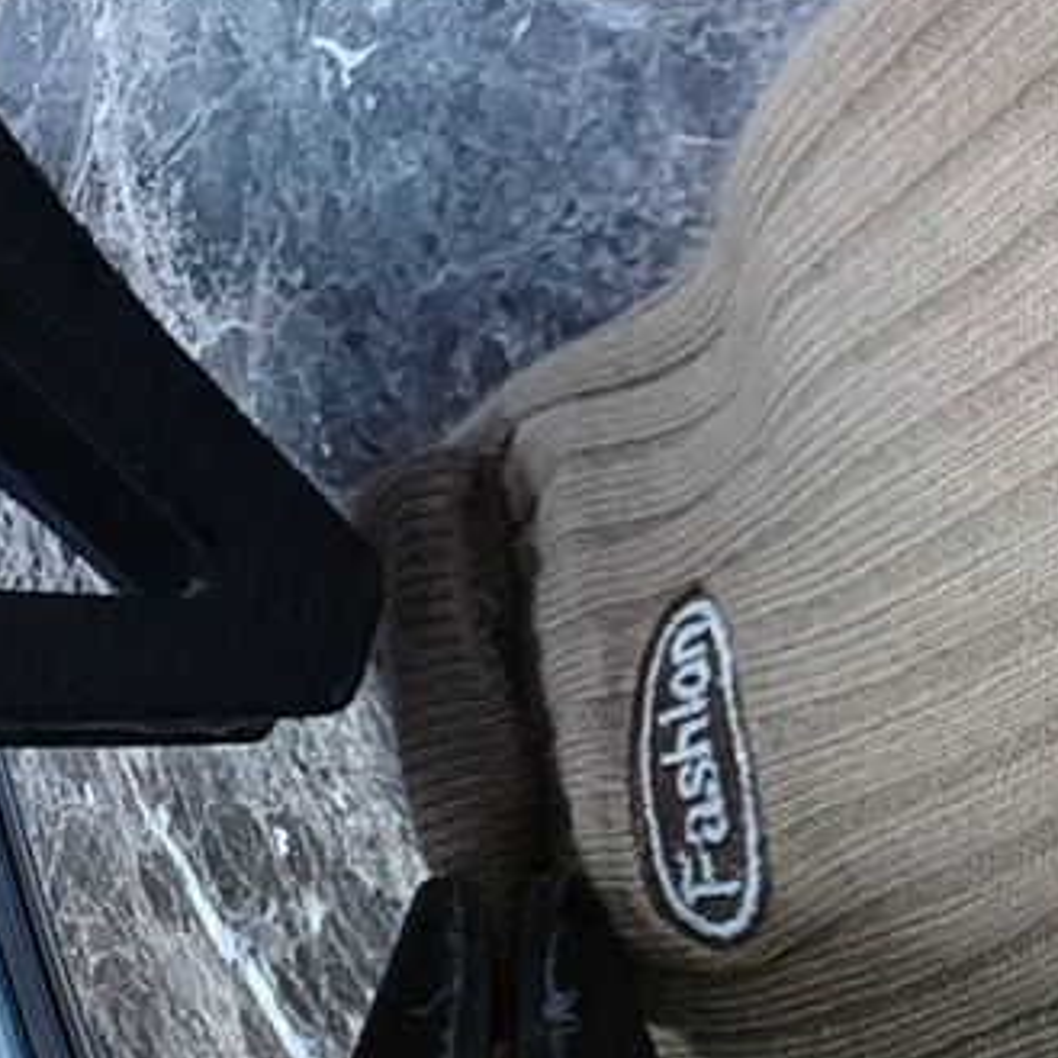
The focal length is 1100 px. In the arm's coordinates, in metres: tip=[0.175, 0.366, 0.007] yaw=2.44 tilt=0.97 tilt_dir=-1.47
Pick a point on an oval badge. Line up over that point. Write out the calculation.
Oval badge: pixel (693, 776)
Going straight down, the gripper lands at: (504, 927)
Error right in the image ≈ 0.022 m
Error up in the image ≈ 0.017 m
Image right, in the arm's axes = (cos(yaw), sin(yaw)) = (cos(2.44), sin(2.44)) = (-0.764, 0.645)
Image up, in the arm's axes = (-sin(yaw), cos(yaw)) = (-0.645, -0.764)
Move = error right × image right + error up × image up = 0.022 × (-0.764, 0.645) + 0.017 × (-0.645, -0.764) = (-0.028, 0.001) m
Target = tip + move = (0.175, 0.366) + (-0.028, 0.001) = (0.147, 0.367) m
Distance to move = √((-0.028)² + 0.001²) = 0.028 m
Already lined up (within 0.02 m)? 0.028 ≥ 0.02, so no
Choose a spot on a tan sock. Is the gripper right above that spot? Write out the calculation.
Tan sock: pixel (1033, 641)
Going straight down, the gripper lands at: (504, 927)
Error right in the image ≈ 0.050 m
Error up in the image ≈ 0.029 m
Image right, in the arm's axes = (cos(yaw), sin(yaw)) = (cos(2.44), sin(2.44)) = (-0.764, 0.645)
Image up, in the arm's axes = (-sin(yaw), cos(yaw)) = (-0.645, -0.764)
Move = error right × image right + error up × image up = 0.050 × (-0.764, 0.645) + 0.029 × (-0.645, -0.764) = (-0.057, 0.010) m
Target = tip + move = (0.175, 0.366) + (-0.057, 0.010) = (0.118, 0.376) m
Distance to move = √((-0.057)² + 0.010²) = 0.058 m
Lined up (within 0.02 m)? 0.058 ≥ 0.02, so no
